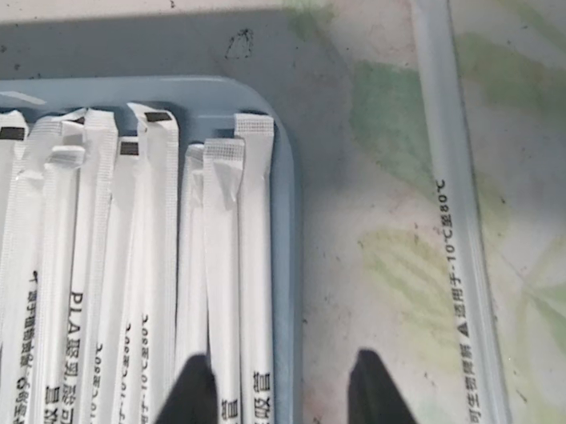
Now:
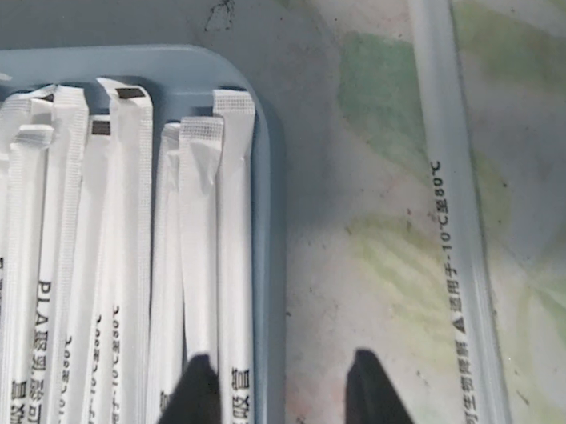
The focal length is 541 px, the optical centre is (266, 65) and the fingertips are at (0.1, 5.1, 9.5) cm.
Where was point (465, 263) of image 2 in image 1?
[468, 273]
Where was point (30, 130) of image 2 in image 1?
[63, 151]
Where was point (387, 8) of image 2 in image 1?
[394, 39]
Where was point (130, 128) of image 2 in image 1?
[158, 149]
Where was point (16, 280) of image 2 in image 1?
[49, 291]
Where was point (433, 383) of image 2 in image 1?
[439, 383]
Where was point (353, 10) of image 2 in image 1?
[363, 40]
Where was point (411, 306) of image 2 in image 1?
[419, 313]
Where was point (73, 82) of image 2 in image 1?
[103, 106]
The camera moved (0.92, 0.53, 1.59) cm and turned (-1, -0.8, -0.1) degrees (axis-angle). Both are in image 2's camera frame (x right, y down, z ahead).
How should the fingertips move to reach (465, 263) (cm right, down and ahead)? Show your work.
Match in image 1: (468, 273)
Lens distortion: small
Corrected for the turn = (468, 273) rotated by (1, 0.8, 0.1) degrees = (475, 264)
Shift in x = 475 - 465 = 10 px
Pixels from centre = 475 - 266 = 209 px
Depth = (focal length * move right - pixels from centre * move ahead) / shift = (541 * 0.92 - 209 * 1.59) / 10 = (497.72 - 332.31) / 10 = 165.41 / 10 = 16.5 cm
Right of the camera ≈ 6.1 cm
Down from the camera ≈ 5.7 cm
Offset = (right, down, depth) - fingertips = (6.1, 5.7, 16.5) - (0.1, 5.1, 9.5) = (6.0, 0.6, 7.0) cm
Would the fingertips close on that exact spot? no
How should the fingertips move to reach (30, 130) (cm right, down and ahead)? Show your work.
Match in image 1: (63, 151)
Lens distortion: small
Corrected for the turn = (63, 151) rotated by (1, 0.8, 0.1) degrees = (72, 141)
Shift in x = 72 - 30 = 42 px
Pixels from centre = 72 - 266 = -194 px
Depth = (focal length * move right - pixels from centre * move ahead) / shift = (541 * 0.92 - (-194) * 1.59) / 42 = (497.72 - (-308.46)) / 42 = 806.18 / 42 = 19.2 cm
Right of the camera = (x - centre x) * depth / focal length = (30 - 266) * 19.2 / 541 = -8.4 cm
Down from the camera = (y - centre y) * depth / focal length = (130 - 65) * 19.2 / 541 = 2.3 cm
Offset = (right, down, depth) - fingertips = (-8.4, 2.3, 19.2) - (0.1, 5.1, 9.5) = (-8.5, -2.8, 9.7) cm
Would the fingertips close on that exact spot? no
